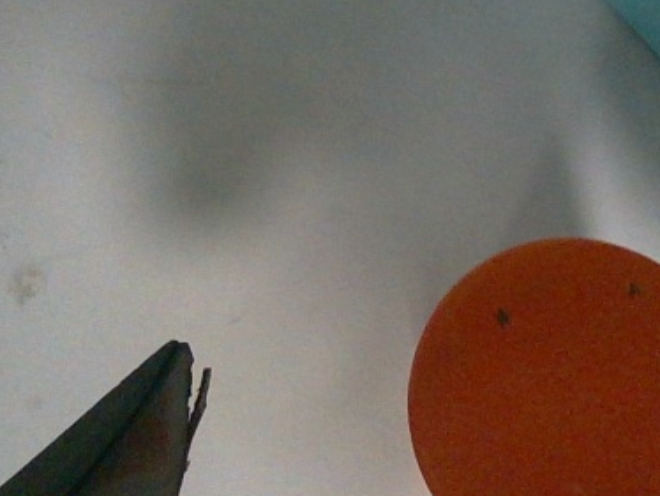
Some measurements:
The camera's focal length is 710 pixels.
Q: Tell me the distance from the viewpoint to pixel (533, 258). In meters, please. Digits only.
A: 0.092
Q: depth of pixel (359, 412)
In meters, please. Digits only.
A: 0.174
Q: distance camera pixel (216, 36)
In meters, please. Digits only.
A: 0.200
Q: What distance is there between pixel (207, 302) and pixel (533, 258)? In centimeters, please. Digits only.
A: 11.1
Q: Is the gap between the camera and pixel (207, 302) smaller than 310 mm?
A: yes
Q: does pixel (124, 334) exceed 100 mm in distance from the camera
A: yes
